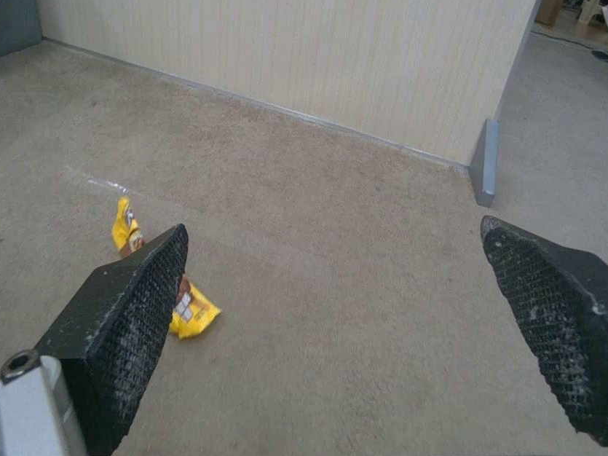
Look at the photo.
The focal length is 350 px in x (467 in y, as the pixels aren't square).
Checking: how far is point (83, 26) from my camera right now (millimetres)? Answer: 971 mm
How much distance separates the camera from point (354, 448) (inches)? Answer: 16.5 in
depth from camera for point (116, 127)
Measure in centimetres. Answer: 77.5 cm
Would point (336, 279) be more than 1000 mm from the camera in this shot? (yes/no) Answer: no
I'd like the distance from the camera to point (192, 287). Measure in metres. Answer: 0.512 m
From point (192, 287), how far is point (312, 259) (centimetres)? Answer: 20.6 cm
